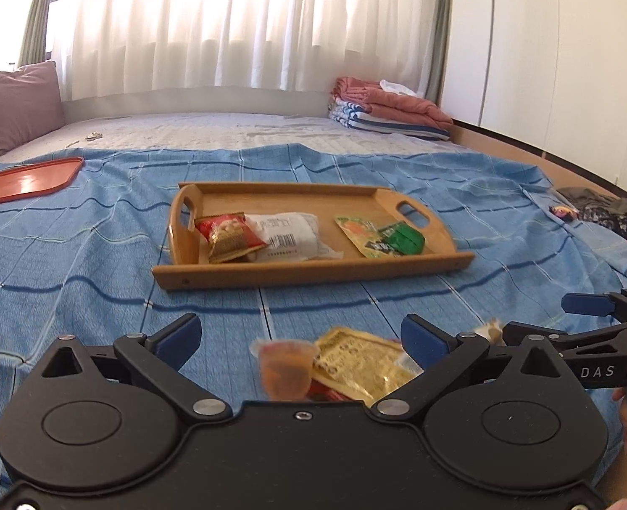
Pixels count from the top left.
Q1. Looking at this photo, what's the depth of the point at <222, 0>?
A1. about 114.2 cm

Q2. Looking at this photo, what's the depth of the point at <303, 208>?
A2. about 47.6 cm

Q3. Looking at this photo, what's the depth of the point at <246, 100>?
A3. about 149.0 cm

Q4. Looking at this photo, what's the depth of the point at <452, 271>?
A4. about 37.9 cm

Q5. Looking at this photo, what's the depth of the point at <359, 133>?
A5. about 129.3 cm

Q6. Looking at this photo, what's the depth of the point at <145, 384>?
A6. about 7.0 cm

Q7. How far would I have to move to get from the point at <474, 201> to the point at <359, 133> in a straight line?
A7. about 78.1 cm

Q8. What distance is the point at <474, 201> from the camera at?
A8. about 64.9 cm

